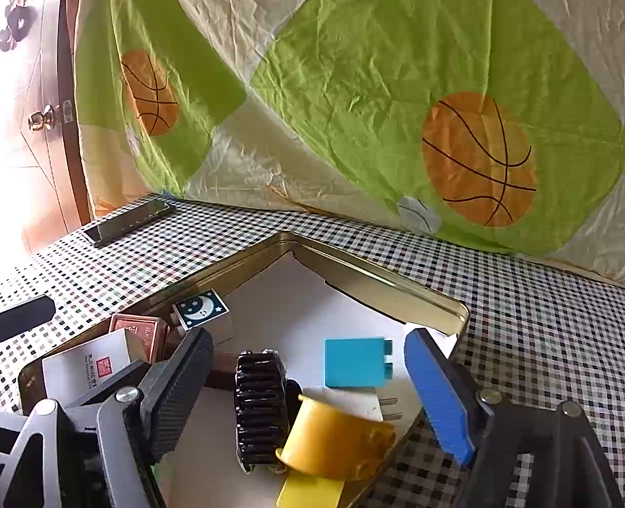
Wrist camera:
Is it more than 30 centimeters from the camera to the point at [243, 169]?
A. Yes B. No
A
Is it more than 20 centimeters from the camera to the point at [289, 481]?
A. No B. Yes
A
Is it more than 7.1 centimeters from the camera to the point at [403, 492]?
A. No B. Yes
B
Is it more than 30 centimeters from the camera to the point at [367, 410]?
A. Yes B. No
B
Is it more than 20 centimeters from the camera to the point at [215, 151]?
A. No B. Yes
B
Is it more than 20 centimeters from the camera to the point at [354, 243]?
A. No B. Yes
B
